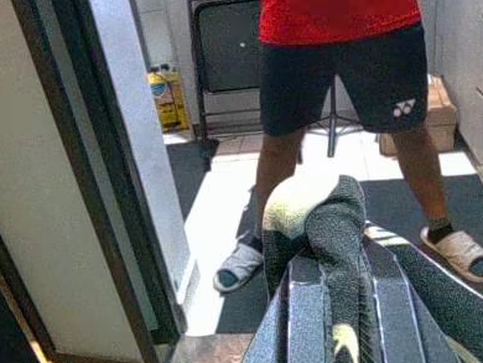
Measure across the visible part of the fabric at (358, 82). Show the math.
Physical size ≈ 38.3 cm
Edges: (260, 91), (426, 76)
Size in the image = √((426 - 260)² + (91 - 76)²) = 167 px
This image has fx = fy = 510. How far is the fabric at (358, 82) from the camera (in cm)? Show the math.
Depth = focal length · physical size / size in the image = 510 · 38.3 / 167 = 117.0 cm
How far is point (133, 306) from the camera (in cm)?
104.2
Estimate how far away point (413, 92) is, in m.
1.15
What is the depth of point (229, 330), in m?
1.22
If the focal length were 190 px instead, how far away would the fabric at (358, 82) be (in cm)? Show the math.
Depth = focal length · physical size / size in the image = 190 · 38.3 / 167 = 43.6 cm
